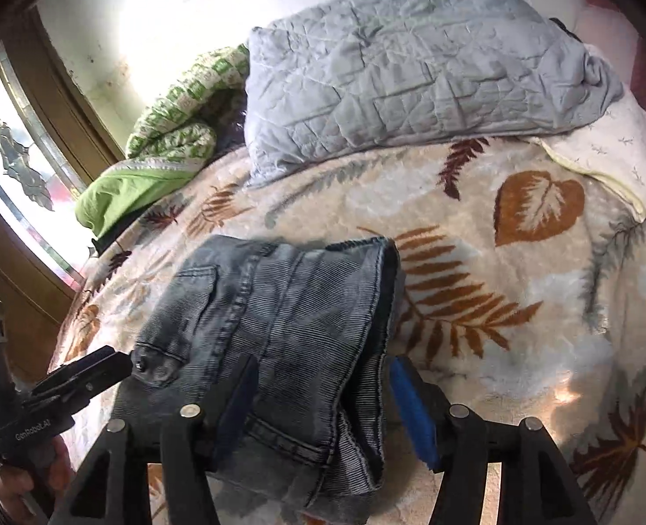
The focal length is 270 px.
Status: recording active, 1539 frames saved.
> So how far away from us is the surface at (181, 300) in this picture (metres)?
From where the picture was taken, the surface at (181, 300) is about 0.219 metres away.
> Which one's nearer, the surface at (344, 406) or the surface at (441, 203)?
In the comparison between the surface at (344, 406) and the surface at (441, 203), the closer to the camera is the surface at (344, 406).
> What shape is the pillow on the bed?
Roughly rectangular.
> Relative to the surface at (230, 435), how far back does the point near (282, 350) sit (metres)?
The front-to-back separation from the surface at (230, 435) back to the point near (282, 350) is 0.097 metres.
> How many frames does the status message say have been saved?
The status message says 1539 frames have been saved.
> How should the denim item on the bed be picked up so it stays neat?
Support it from underneath, keeping it folded.
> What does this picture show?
A folded dark denim garment lies on a leaf-patterned bed cover, with a pillow and a green patterned cloth behind it and black gripper parts in the foreground.
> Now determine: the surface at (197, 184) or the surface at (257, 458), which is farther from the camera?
As for the surface at (197, 184) and the surface at (257, 458), the farther away is the surface at (197, 184).
